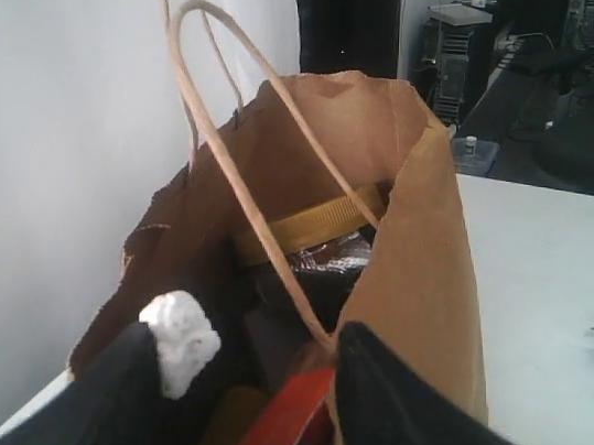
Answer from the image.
> Estimate the left/right move needed to align the gripper with the gold lid seen at (324,221).
Options: 44 mm to the left | 44 mm to the right
44 mm to the right
> Would the hand remain short of the gold lid seen at (324,221) following a 100 mm forward move along its axis?
Options: Yes | No
Yes
